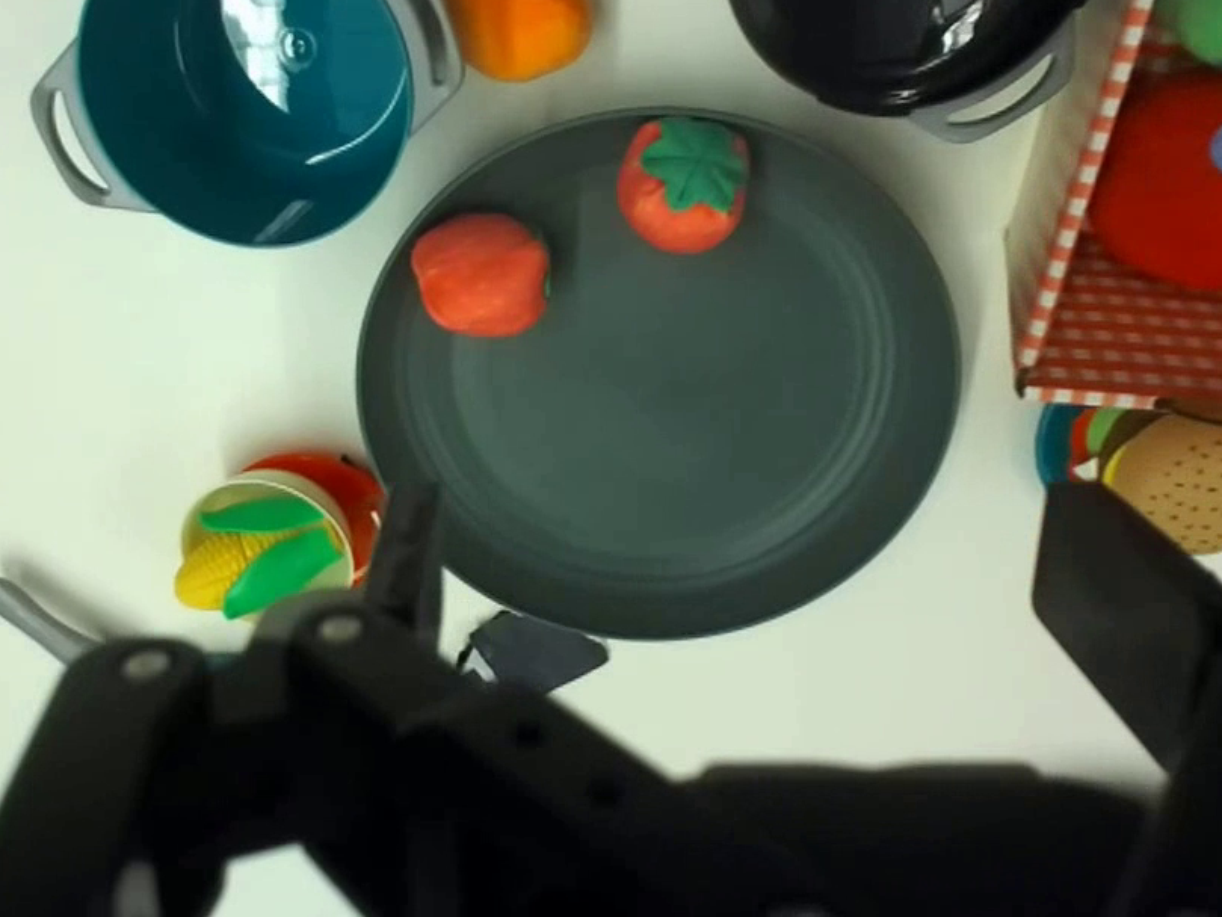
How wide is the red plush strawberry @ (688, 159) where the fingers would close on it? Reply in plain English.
About 4.5 centimetres, judging by the image.
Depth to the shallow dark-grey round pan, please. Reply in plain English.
50.7 centimetres, roughly.
